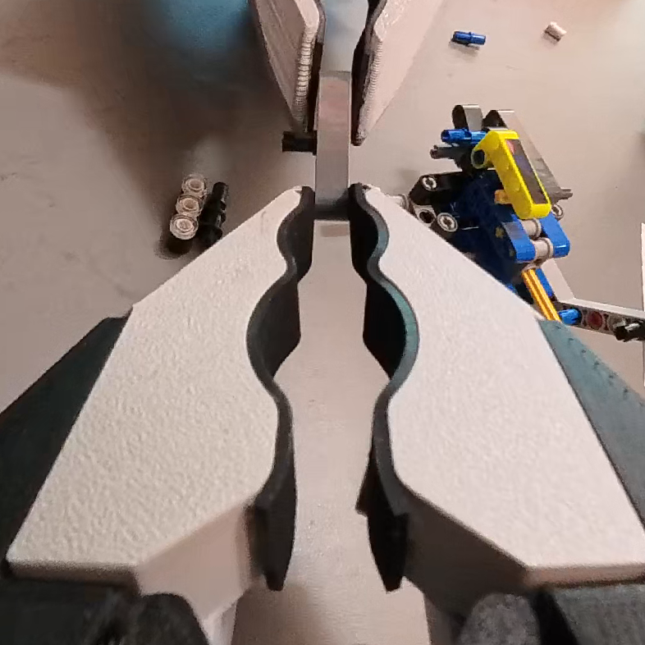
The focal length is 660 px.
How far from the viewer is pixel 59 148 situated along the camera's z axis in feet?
0.656

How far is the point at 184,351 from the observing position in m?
0.090

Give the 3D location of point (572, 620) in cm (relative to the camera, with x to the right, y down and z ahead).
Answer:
(2.3, 2.6, 6.2)

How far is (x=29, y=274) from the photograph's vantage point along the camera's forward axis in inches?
7.01

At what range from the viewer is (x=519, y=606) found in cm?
6.2

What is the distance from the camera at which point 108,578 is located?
0.218 ft

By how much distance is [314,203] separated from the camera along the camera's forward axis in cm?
14.0

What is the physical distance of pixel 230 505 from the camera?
0.235ft

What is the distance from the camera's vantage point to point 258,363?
0.090 meters

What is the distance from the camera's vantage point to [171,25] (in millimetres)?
243
